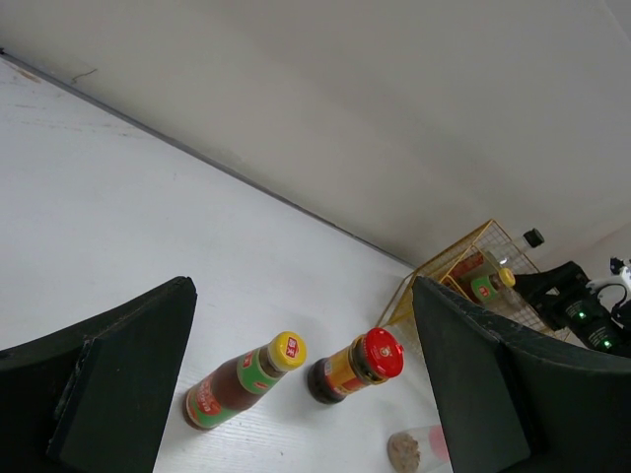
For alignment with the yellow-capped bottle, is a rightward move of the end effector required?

no

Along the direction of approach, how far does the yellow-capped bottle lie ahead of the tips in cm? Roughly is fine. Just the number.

4

